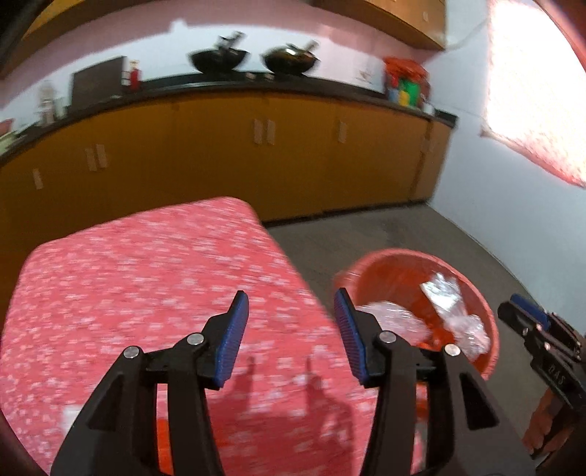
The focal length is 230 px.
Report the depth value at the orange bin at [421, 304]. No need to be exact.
39 centimetres.

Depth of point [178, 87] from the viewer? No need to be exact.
65 centimetres.

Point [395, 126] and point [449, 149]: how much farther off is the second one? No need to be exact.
28 centimetres.

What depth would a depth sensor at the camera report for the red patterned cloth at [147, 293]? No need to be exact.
25 centimetres.

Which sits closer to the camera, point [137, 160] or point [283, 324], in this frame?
Point [283, 324].

